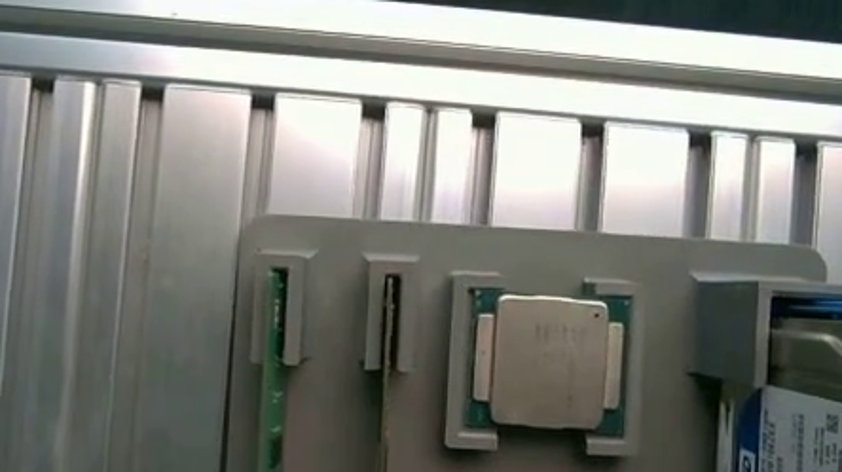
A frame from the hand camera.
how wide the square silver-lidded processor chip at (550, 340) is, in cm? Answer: 3.7cm
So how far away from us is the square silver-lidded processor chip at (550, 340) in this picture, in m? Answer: 0.246m
